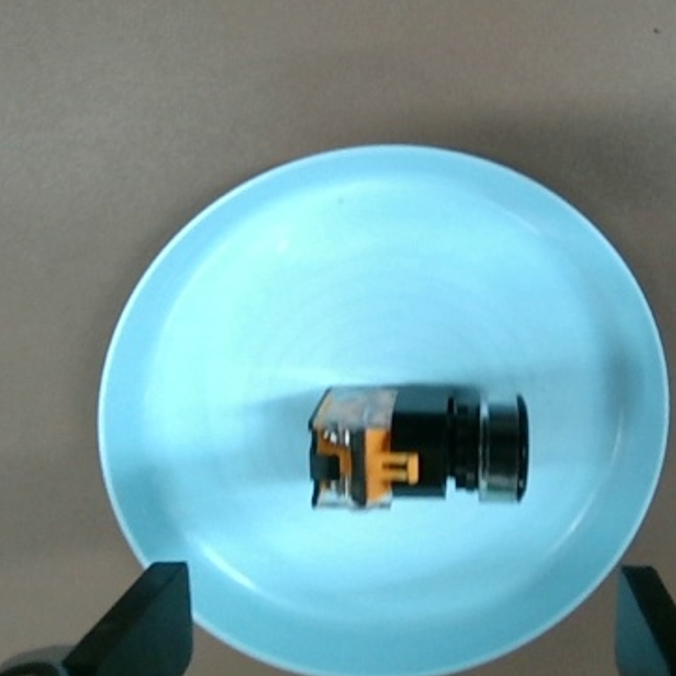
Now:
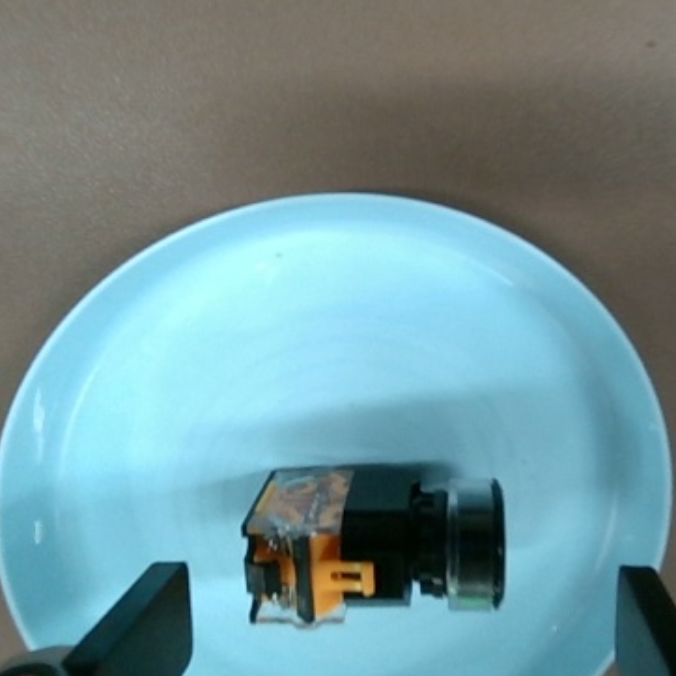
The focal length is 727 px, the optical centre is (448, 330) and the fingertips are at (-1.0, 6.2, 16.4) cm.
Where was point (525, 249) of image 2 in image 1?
[548, 196]
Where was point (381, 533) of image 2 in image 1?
[424, 432]
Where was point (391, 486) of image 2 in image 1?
[432, 395]
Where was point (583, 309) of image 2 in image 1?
[598, 253]
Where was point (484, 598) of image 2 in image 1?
[509, 491]
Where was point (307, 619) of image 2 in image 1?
[360, 503]
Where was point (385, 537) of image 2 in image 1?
[427, 435]
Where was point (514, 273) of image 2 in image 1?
[539, 222]
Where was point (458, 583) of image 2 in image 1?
[488, 477]
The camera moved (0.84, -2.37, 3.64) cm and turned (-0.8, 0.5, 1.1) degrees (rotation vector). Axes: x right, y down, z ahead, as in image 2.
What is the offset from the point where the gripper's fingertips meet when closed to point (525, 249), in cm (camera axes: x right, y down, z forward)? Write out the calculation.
In image 1: (548, 196)
Lens distortion: small
Corrected for the turn = (548, 196) rotated by (0.8, -0.5, -1.1) degrees = (539, 184)
Parallax in y = 184 - 249 = -65 px
Pixels from centre = 184 - 330 = -146 px
Depth = (focal length * move down - pixels from centre * move ahead) / parallax = (727 * (-2.37) - (-146) * 3.64) / (-65) = (-1722.99 - (-531.44)) / (-65) = -1191.55 / (-65) = 18.3 cm
Right of the camera = (x - centre x) * depth / focal length = (525 - 448) * 18.3 / 727 = 1.9 cm
Down from the camera = (y - centre y) * depth / focal length = (249 - 330) * 18.3 / 727 = -2.0 cm
From the fingertips = (right, down, depth) - fingertips = (1.9, -2.0, 18.3) - (-1.0, 6.2, 16.4) = (2.9, -8.2, 1.9) cm
Between the fingers? no
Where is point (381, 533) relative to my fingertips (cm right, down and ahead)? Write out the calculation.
In image 1: (424, 432)
Lens distortion: small
Corrected for the turn = (424, 432) rotated by (0.8, -0.5, -1.1) degrees = (420, 422)
Parallax in y = 422 - 533 = -111 px
Pixels from centre = 422 - 330 = 92 px
Depth = (focal length * move down - pixels from centre * move ahead) / parallax = (727 * (-2.37) - 92 * 3.64) / (-111) = (-1722.99 - 334.88) / (-111) = -2057.87 / (-111) = 18.5 cm
Right of the camera = (x - centre x) * depth / focal length = (381 - 448) * 18.5 / 727 = -1.7 cm
Down from the camera = (y - centre y) * depth / focal length = (533 - 330) * 18.5 / 727 = 5.2 cm
From the fingertips = (right, down, depth) - fingertips = (-1.7, 5.2, 18.5) - (-1.0, 6.2, 16.4) = (-0.7, -1.0, 2.1) cm
Between the fingers? no
